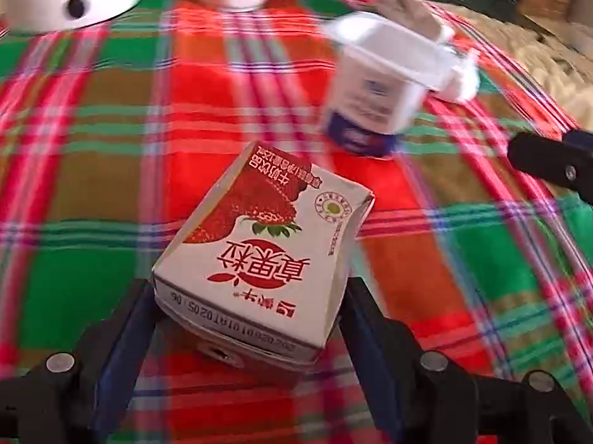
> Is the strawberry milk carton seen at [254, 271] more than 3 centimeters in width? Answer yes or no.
Yes
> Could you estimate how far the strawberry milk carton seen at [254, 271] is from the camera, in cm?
10.6 centimeters
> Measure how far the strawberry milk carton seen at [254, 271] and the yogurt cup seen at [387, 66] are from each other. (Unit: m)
0.107 meters
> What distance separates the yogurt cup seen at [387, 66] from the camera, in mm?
155 millimeters
